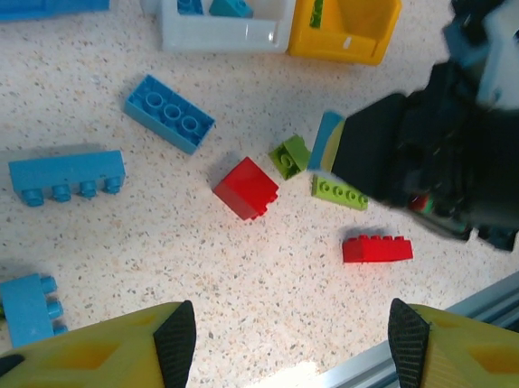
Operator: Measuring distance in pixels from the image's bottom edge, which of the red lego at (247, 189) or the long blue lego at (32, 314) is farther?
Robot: the red lego
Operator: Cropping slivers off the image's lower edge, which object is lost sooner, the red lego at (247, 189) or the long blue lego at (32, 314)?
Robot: the long blue lego
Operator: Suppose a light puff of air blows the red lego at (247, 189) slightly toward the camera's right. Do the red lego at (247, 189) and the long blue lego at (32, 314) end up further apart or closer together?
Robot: further apart
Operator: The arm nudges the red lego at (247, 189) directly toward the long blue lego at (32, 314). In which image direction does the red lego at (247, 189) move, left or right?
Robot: left
